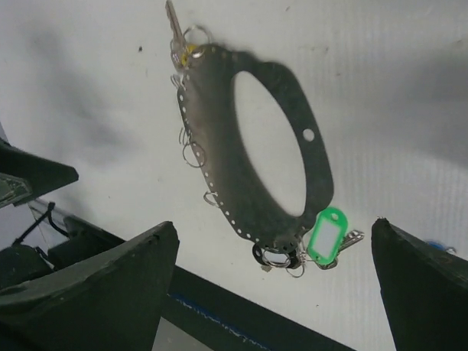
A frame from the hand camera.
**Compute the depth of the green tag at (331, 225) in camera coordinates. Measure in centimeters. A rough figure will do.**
About 24 cm.

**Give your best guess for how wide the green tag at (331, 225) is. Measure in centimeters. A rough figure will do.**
Somewhere near 2 cm.

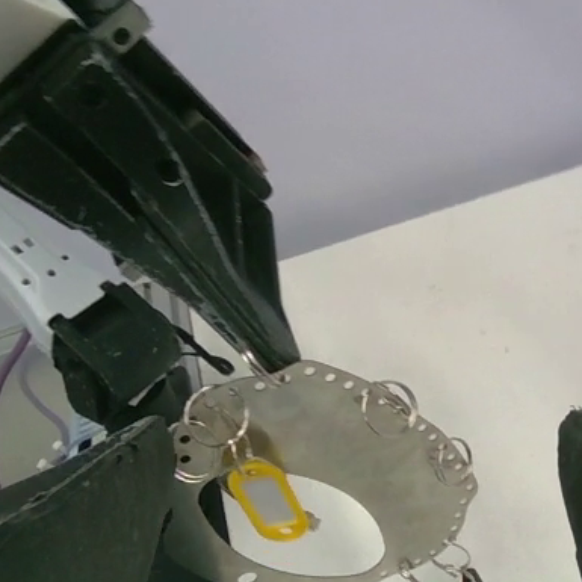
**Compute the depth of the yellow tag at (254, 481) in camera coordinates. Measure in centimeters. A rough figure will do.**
About 25 cm.

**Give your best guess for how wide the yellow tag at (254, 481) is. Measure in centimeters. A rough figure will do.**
Somewhere near 2 cm.

